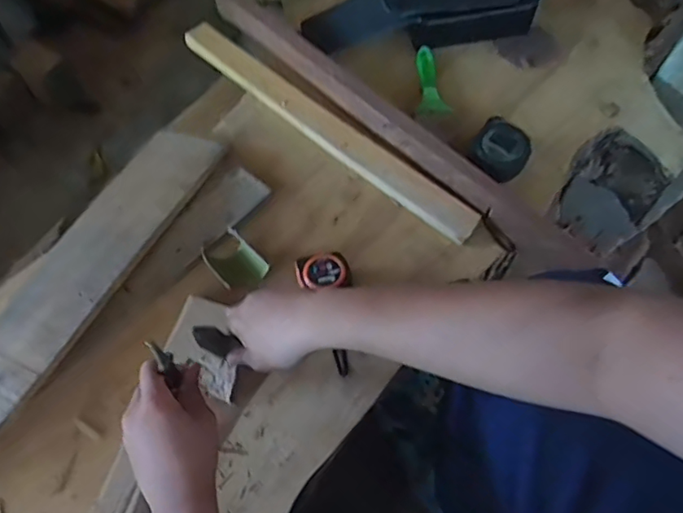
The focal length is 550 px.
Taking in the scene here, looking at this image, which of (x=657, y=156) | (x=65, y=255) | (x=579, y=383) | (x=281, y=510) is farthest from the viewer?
(x=657, y=156)

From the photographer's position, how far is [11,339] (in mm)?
605

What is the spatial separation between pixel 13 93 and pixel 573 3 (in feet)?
3.477

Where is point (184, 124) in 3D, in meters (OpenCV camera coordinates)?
(-0.251, -0.210, 0.861)

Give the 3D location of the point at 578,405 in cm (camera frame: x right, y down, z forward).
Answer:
(16.5, 10.4, 40.0)

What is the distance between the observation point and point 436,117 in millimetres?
785

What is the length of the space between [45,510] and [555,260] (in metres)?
0.632

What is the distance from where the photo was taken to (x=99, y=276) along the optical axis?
638 millimetres

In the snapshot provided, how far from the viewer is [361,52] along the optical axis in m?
0.818

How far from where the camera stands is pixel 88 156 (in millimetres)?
1149

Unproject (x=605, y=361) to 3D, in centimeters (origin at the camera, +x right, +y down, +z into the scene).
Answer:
(16.9, 6.8, 37.1)

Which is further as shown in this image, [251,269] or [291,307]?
[251,269]

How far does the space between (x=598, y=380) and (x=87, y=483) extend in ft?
1.670

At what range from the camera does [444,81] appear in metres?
0.857

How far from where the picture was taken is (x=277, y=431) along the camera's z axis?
599 mm

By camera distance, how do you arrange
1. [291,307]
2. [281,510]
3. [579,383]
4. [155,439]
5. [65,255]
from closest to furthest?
[579,383], [155,439], [291,307], [281,510], [65,255]

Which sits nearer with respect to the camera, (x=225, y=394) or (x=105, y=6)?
(x=225, y=394)

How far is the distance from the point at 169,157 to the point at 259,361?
1.143 feet

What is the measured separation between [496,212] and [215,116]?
44.2 centimetres

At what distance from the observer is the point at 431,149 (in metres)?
0.721

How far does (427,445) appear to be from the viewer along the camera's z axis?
772 mm

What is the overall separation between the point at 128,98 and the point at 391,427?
1.090 m

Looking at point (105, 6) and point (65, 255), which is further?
point (105, 6)
